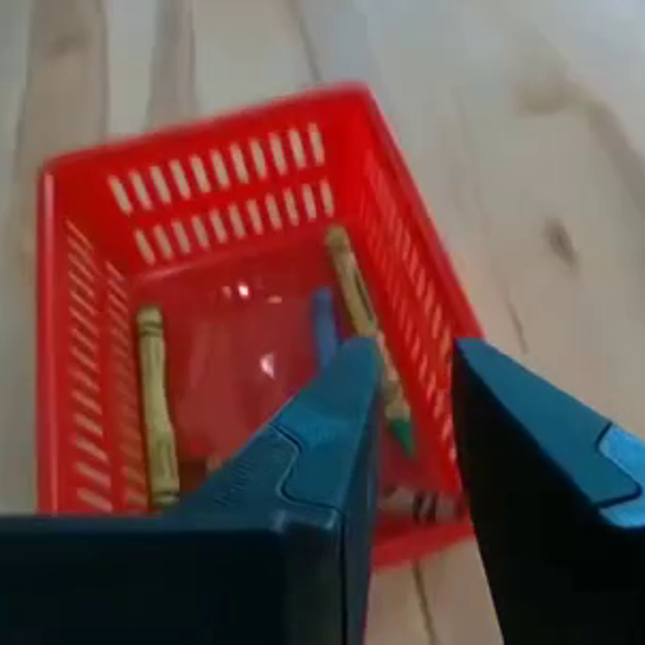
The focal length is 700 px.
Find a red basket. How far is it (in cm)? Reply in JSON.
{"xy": [229, 197], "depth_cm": 25.2}
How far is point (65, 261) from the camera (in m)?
0.212
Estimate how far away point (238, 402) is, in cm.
23.1
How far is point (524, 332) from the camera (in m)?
0.241
